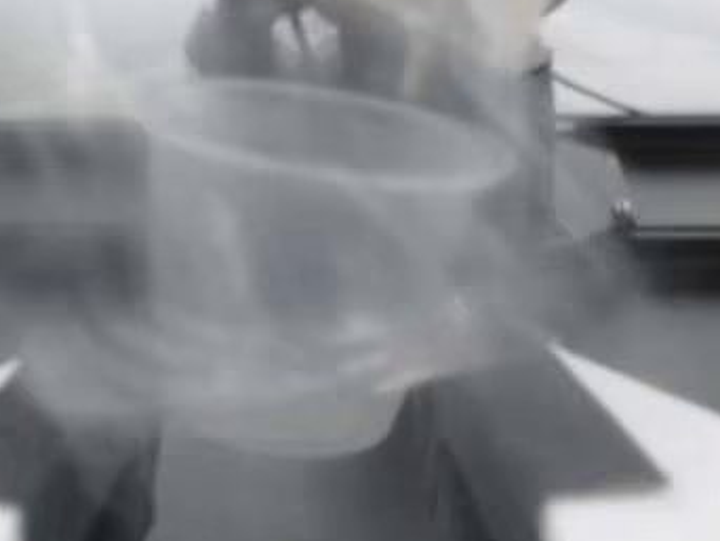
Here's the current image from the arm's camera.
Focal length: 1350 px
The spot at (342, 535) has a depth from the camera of 46.3 centimetres.
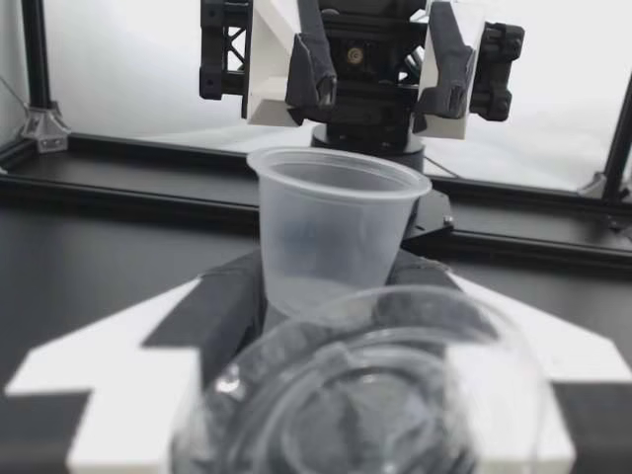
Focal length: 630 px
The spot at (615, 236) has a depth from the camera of 71.7 centimetres.
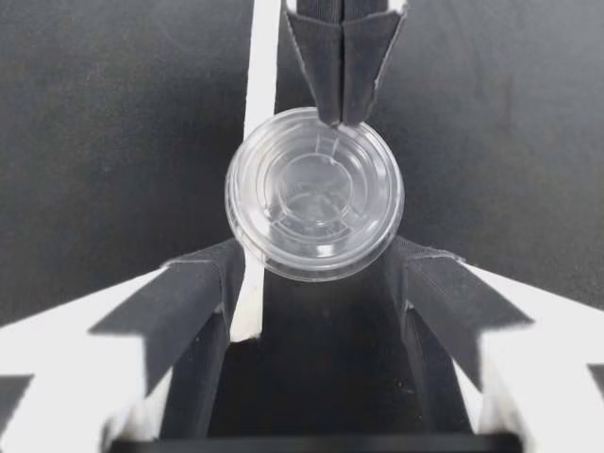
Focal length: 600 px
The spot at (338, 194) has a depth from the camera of 14.8 centimetres.
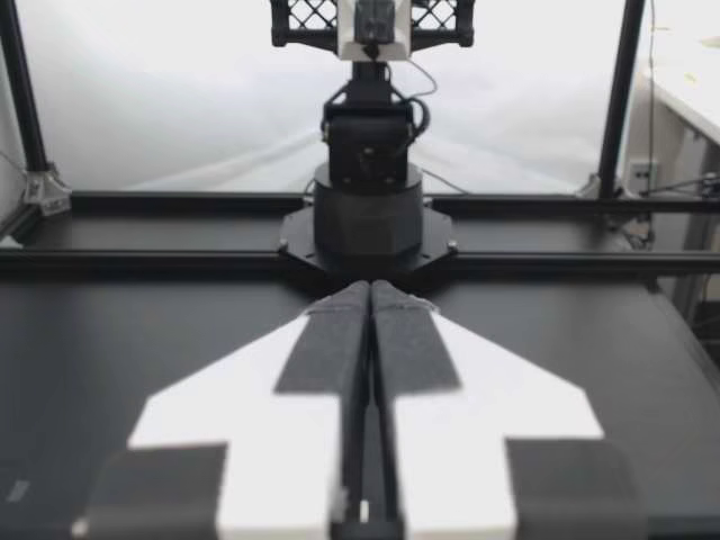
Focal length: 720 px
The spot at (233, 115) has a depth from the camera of 104.2 centimetres.
